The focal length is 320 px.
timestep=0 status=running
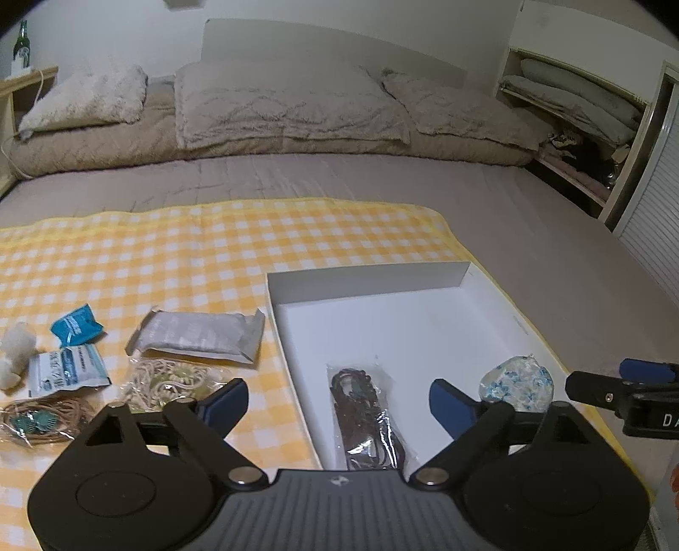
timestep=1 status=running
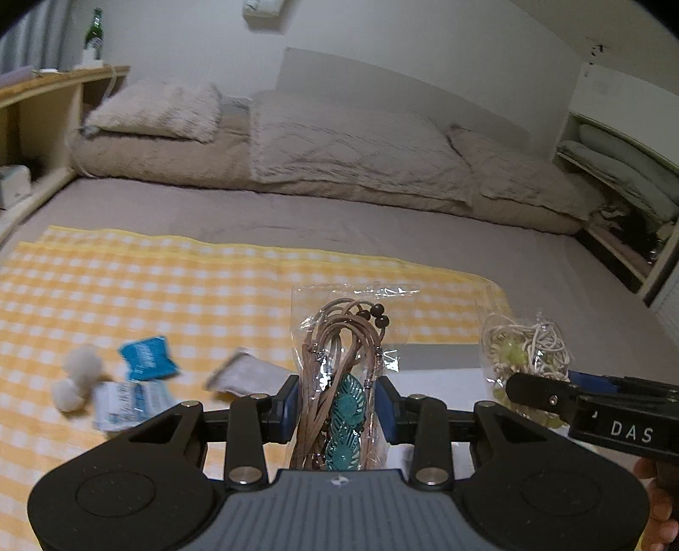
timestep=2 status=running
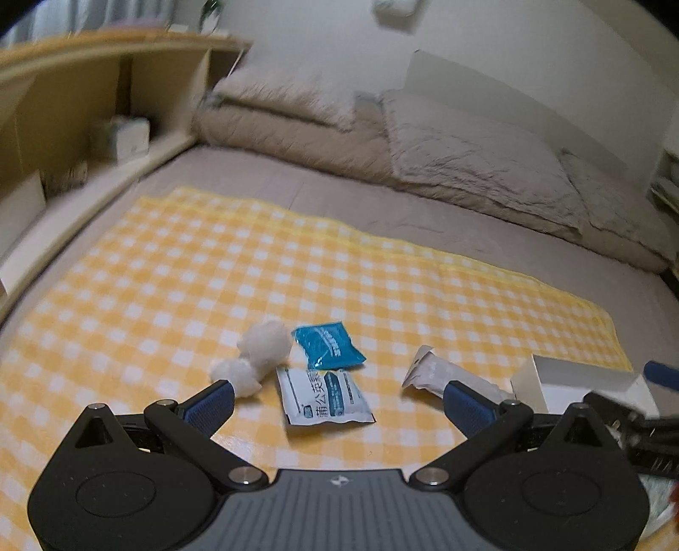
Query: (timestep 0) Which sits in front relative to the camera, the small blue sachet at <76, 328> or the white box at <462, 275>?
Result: the small blue sachet
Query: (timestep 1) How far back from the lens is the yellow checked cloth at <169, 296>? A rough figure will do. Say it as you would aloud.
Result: four hundred fifteen millimetres
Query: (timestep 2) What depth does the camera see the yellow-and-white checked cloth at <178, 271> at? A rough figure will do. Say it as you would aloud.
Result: three hundred sixty-two millimetres
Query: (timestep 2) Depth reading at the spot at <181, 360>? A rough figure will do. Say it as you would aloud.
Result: two hundred seventy-nine millimetres
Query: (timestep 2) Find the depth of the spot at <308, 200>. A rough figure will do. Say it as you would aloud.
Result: five hundred ninety-one millimetres
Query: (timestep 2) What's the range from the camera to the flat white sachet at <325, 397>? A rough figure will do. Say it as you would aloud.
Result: two hundred seventy-eight millimetres
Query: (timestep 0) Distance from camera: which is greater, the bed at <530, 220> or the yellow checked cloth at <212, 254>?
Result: the bed
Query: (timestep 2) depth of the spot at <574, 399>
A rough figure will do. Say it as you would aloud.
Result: three hundred fifty-seven millimetres
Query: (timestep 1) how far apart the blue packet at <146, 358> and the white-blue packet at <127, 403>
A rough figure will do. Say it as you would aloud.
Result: sixty-nine millimetres
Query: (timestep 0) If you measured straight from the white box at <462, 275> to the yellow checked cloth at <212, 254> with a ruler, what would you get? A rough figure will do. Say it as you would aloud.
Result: three hundred eighty-four millimetres
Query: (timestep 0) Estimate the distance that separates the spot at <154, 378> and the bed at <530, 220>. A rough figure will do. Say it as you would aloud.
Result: nine hundred forty-three millimetres
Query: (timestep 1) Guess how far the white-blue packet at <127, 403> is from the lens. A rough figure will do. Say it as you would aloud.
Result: two hundred fifty-seven millimetres
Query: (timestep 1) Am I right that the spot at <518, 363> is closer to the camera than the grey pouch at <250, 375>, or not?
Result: yes
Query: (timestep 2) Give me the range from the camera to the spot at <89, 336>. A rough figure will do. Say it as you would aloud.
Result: two hundred fifty-four millimetres
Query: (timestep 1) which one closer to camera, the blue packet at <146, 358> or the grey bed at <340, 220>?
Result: the blue packet
